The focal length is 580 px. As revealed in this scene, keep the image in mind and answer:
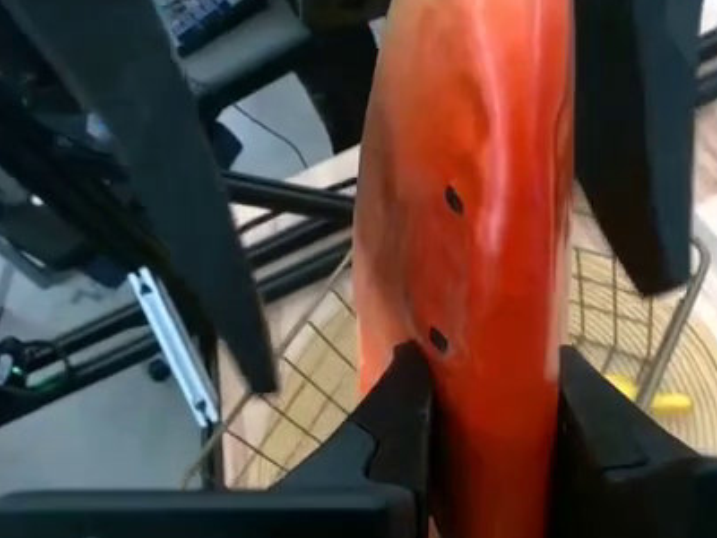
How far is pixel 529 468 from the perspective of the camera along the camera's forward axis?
0.248ft

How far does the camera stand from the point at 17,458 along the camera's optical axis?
6.317 feet

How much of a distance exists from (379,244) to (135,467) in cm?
180.5

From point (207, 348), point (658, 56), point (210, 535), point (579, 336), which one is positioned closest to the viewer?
point (210, 535)

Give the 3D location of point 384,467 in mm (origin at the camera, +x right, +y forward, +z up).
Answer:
(3, 62, -21)

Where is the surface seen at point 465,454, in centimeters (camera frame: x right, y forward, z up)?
(1.4, 7.7, -2.5)

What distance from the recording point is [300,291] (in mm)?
597

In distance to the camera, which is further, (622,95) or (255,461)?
(255,461)

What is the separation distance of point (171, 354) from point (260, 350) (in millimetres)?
481

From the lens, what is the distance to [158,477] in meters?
1.641

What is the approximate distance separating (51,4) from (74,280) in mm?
1546

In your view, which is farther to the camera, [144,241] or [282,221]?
[282,221]

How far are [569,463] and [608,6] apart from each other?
0.263 ft

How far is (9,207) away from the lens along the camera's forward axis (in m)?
1.570

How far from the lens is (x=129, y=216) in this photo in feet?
1.674

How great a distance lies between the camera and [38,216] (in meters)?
1.497

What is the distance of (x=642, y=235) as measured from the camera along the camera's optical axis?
0.099 m

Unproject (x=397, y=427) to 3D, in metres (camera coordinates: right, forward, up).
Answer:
(0.005, 0.072, -0.020)

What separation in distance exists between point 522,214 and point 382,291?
0.046 m

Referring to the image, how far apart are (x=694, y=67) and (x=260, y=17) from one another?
0.897m

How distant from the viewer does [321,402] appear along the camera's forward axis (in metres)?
0.503

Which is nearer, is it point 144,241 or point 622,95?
point 622,95

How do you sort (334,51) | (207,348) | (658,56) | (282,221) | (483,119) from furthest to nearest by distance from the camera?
1. (334,51)
2. (282,221)
3. (207,348)
4. (658,56)
5. (483,119)
